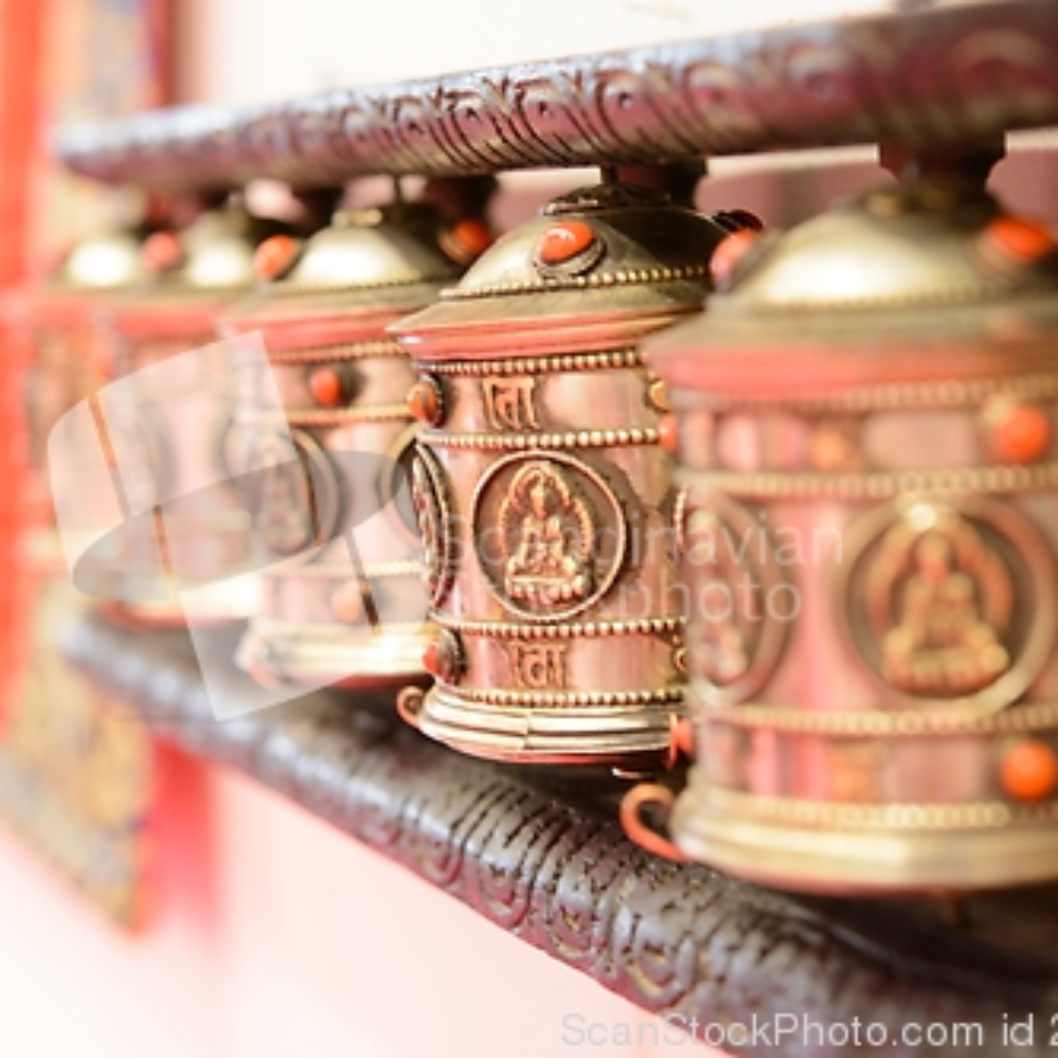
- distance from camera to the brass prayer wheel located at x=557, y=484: 58.7 cm
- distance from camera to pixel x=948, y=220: 50.4 cm
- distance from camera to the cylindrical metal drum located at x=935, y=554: 49.3 cm
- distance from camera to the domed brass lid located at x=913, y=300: 49.2 cm
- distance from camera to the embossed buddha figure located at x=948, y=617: 49.4 cm
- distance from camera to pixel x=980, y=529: 49.2 cm
